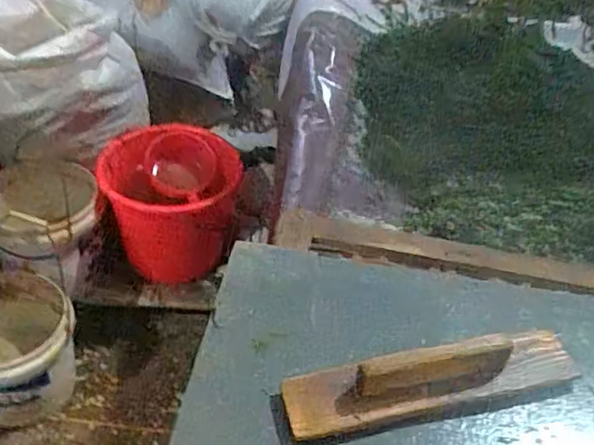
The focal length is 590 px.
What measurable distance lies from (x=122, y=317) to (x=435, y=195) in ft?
3.476

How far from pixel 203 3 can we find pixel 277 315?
1191 millimetres

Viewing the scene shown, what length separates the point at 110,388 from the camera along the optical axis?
1.539 meters

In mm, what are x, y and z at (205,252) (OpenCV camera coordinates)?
(-234, 76, 1521)

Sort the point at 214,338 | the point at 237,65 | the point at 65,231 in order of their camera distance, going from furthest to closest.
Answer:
the point at 237,65 → the point at 65,231 → the point at 214,338

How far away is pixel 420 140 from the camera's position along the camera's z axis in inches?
39.42

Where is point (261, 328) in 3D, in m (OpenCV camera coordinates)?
(-0.030, 0.090, 0.504)

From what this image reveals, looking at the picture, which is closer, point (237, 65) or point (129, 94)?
point (129, 94)

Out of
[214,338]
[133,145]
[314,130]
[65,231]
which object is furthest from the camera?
[133,145]

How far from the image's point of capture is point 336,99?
40.34 inches

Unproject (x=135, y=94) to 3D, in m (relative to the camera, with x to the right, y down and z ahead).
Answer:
(-0.400, -0.318, 1.465)

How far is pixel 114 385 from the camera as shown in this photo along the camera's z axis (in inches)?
61.08

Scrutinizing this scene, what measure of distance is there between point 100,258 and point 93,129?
32.4 cm

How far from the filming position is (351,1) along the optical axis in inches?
53.70

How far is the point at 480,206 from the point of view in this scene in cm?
85.5

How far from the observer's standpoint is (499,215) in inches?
32.83

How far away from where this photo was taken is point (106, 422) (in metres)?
1.450

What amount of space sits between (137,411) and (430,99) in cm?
104.0

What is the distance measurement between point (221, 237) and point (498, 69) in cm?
78.0

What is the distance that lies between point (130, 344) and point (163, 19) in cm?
88.4

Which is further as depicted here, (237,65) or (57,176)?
(237,65)

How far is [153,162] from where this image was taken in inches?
62.52

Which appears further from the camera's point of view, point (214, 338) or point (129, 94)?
point (129, 94)
